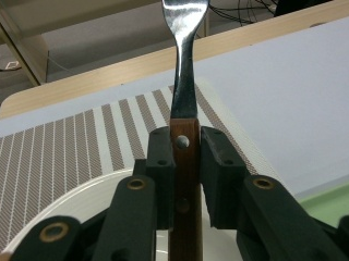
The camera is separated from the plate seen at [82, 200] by 17.8 cm.
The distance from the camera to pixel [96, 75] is 39.3 cm.
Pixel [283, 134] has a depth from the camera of 25.5 cm.
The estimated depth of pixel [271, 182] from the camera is 7.3 cm.
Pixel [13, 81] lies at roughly 168.9 cm from the camera.
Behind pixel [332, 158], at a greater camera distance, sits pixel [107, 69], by 17.6 cm.
